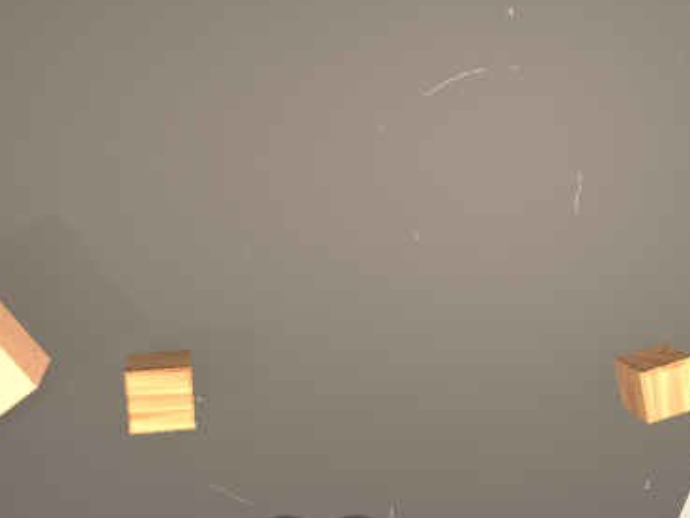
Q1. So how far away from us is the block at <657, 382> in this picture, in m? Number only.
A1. 0.29

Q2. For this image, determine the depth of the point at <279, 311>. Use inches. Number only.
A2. 11

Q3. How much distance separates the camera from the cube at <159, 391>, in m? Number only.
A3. 0.25

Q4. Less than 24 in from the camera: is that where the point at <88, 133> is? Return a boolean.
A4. true

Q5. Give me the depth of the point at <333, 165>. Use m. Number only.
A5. 0.27

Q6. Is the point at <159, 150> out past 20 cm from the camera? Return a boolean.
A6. true

